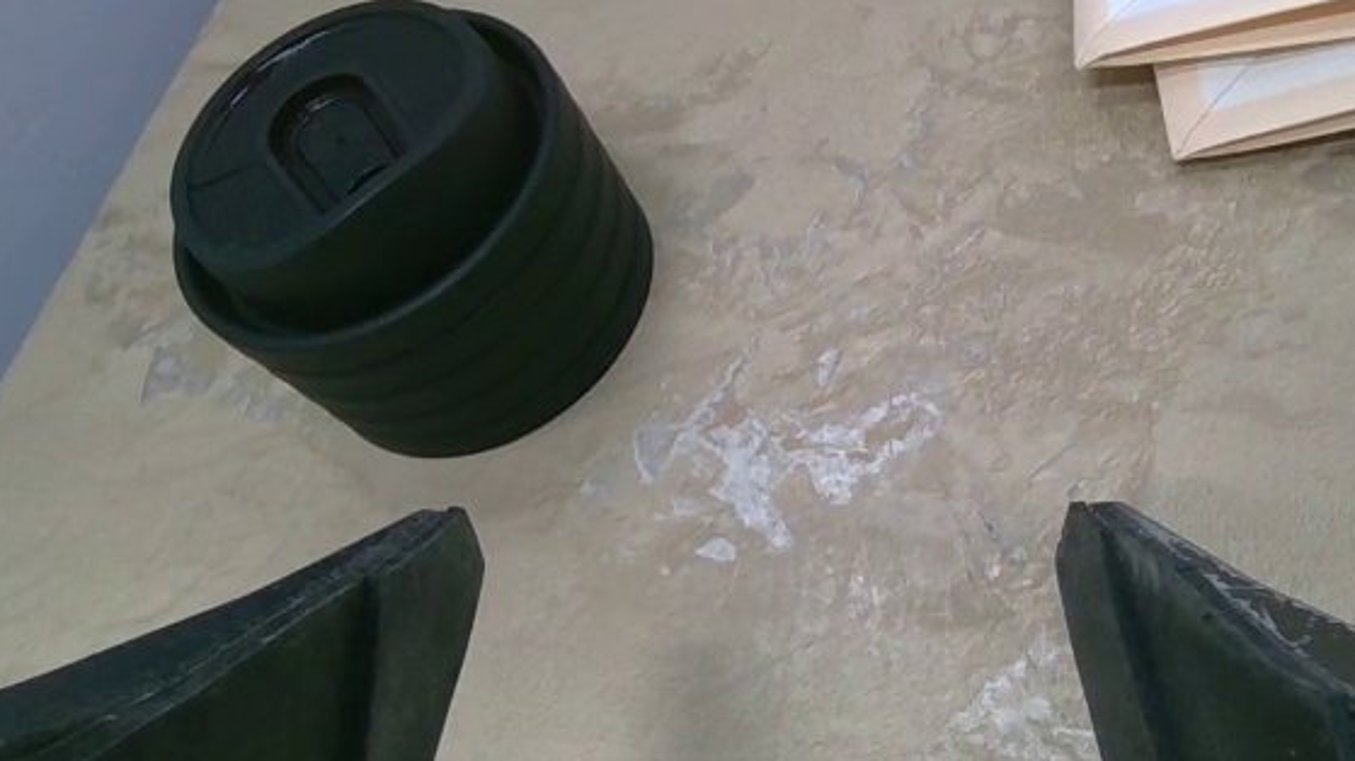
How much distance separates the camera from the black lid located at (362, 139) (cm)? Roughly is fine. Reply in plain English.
Seen from the camera, the black lid located at (362, 139) lies at a depth of 21 cm.
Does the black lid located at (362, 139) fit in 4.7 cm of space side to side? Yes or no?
no
